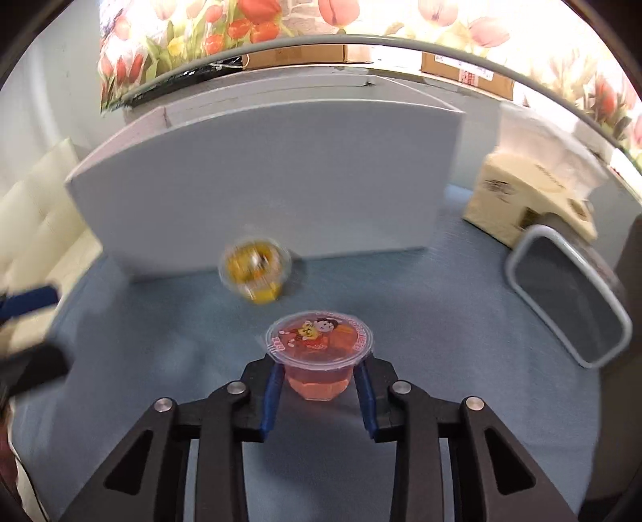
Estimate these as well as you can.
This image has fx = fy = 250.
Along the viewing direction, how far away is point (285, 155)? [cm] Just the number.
12.6
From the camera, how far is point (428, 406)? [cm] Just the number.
6.5
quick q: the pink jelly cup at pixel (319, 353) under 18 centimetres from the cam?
Yes.
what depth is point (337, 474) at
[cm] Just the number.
10.0
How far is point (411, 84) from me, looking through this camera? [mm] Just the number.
262
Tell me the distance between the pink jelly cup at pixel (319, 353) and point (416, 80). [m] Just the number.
0.389
